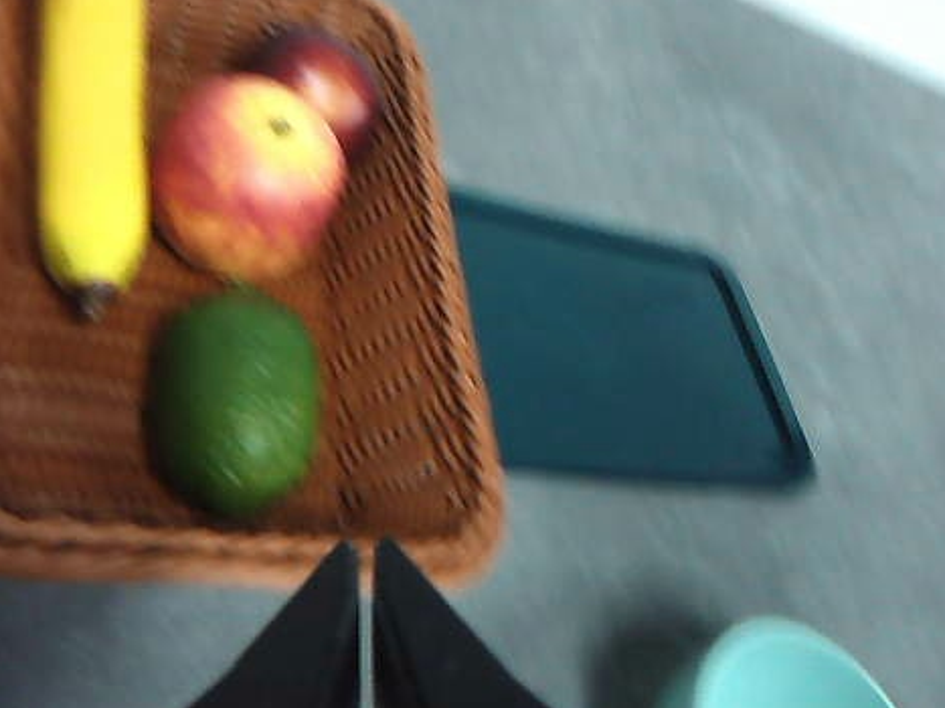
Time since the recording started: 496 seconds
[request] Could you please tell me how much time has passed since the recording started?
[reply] 496 seconds
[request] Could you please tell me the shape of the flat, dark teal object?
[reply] Rectangular with rounded corners
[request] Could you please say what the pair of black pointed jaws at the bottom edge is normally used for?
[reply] They are used for gripping and picking up objects.
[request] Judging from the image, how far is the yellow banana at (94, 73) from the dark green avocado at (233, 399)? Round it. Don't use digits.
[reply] fourteen centimetres
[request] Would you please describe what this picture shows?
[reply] A brown woven basket holding a banana and other fruit sits on a grey surface, with a dark teal tray and a light turquoise container nearby.
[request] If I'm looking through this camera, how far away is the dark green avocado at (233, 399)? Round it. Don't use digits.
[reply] twenty-eight centimetres
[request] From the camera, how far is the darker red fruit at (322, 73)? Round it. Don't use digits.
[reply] thirty-seven centimetres
